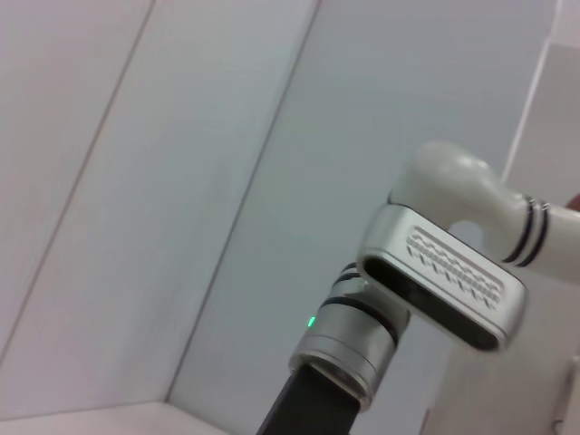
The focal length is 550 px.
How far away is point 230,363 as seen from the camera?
91.4cm

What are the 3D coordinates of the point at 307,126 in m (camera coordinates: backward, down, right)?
(-0.956, -0.163, 0.041)

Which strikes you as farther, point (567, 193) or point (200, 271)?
point (567, 193)

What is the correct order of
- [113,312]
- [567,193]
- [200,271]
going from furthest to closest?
1. [567,193]
2. [200,271]
3. [113,312]

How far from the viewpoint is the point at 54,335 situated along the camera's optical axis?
63.7 centimetres

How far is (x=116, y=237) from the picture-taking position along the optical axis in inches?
26.94

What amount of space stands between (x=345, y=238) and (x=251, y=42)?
342 mm

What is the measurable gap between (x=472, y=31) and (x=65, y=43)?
0.651 meters

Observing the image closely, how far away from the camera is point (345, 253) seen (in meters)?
0.900

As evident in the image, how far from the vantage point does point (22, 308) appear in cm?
57.8

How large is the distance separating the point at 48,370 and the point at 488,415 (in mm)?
1523

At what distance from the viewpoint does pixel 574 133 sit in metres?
1.915

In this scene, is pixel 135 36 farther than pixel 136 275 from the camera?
No

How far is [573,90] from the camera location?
76.23 inches

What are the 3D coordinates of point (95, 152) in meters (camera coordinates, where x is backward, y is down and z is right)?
(-0.608, -0.074, -0.206)

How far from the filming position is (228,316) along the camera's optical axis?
932mm

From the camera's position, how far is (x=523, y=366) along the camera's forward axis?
1.813 meters

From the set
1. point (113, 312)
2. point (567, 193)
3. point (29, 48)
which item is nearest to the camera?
point (29, 48)

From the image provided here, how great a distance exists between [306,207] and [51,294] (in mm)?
447

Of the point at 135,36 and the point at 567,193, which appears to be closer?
the point at 135,36

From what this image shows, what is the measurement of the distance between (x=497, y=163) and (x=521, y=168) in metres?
1.192

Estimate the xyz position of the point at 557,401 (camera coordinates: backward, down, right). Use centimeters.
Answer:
(-182.8, 59.4, 89.7)

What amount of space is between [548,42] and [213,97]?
541 millimetres
